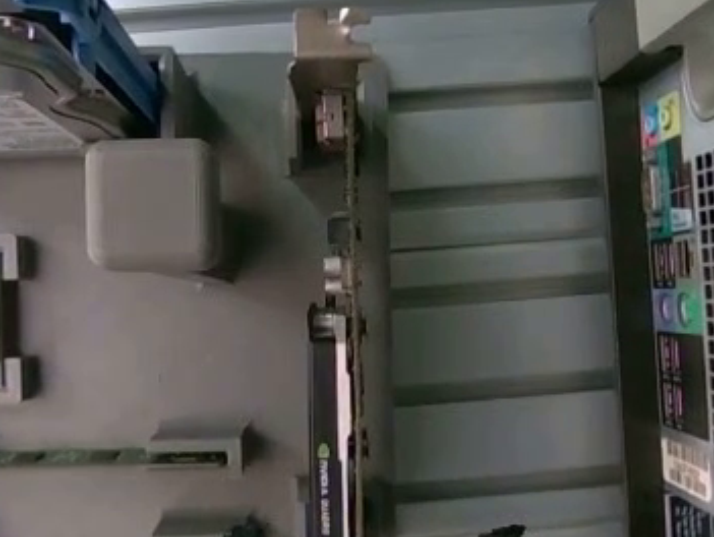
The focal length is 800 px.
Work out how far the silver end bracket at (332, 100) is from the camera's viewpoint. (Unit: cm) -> about 24.2 cm
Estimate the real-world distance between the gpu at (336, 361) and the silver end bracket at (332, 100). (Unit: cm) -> about 7.8 cm
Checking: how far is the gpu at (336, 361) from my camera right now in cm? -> about 24.3 cm
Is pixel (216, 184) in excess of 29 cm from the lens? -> no
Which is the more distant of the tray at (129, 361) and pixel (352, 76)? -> the tray at (129, 361)
